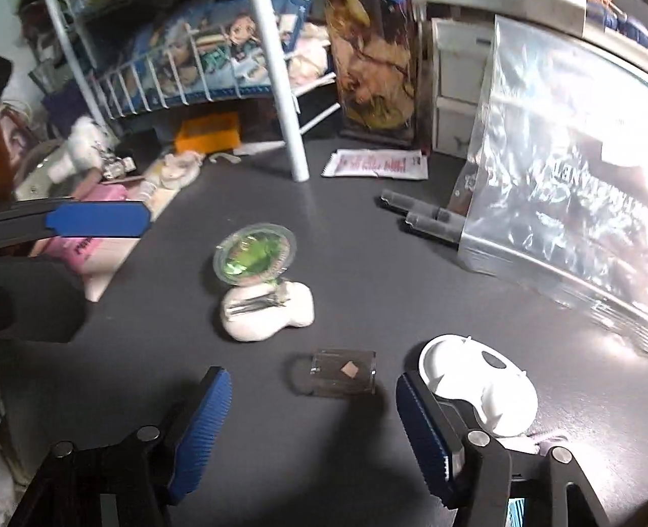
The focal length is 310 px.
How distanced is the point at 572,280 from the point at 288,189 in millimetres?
212

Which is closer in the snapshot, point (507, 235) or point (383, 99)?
point (507, 235)

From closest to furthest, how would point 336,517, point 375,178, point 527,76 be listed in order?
1. point 336,517
2. point 527,76
3. point 375,178

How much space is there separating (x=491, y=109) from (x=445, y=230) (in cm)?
8.0

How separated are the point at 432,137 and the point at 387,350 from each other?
0.646 feet

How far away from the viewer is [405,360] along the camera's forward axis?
0.454 ft

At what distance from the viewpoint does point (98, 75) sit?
0.303 metres

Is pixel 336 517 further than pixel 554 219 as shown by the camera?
No

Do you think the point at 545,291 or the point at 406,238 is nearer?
the point at 545,291

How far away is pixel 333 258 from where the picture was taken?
187 millimetres

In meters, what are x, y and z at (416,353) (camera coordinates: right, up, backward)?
(0.044, -0.042, -0.140)

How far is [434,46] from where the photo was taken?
18.6 centimetres

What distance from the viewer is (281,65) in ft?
0.581

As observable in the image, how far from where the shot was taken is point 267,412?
0.425 feet

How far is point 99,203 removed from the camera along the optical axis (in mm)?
123

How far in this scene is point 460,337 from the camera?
0.132 m

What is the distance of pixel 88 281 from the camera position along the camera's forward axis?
20.7 cm

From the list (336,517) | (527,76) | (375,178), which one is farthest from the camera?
(375,178)

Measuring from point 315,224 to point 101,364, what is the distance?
173 mm

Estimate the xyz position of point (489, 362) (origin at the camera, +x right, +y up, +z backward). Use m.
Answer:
(0.076, -0.043, -0.122)

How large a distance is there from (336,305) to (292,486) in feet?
0.308

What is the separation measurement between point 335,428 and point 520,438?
0.083m

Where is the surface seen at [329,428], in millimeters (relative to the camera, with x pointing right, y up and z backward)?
(3, -71, -121)
